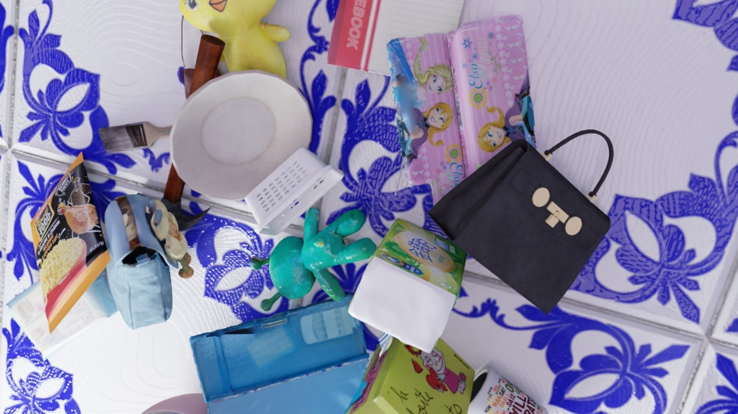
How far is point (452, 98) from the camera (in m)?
0.810
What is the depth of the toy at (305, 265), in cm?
92.8
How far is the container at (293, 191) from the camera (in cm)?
91.1
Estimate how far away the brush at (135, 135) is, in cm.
100.3
